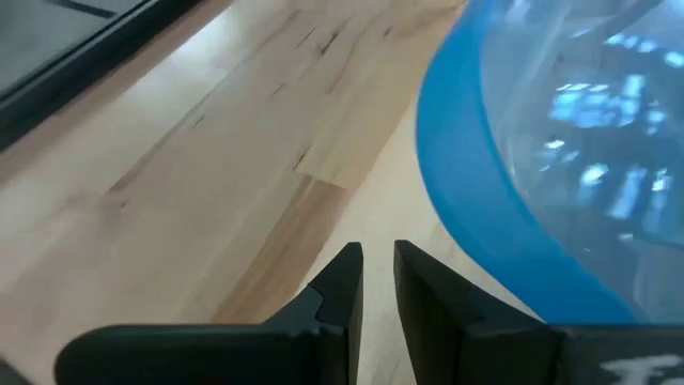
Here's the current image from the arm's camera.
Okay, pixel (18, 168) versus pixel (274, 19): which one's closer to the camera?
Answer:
pixel (18, 168)
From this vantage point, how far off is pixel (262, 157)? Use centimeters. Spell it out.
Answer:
twenty centimetres
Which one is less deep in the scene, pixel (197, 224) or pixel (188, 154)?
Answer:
pixel (197, 224)
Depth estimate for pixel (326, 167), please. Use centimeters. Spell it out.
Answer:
nineteen centimetres
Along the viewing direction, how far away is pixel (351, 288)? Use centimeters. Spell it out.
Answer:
seven centimetres
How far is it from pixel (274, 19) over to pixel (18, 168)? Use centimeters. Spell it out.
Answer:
twenty-one centimetres
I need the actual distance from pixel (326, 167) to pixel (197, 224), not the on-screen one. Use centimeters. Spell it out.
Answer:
seven centimetres
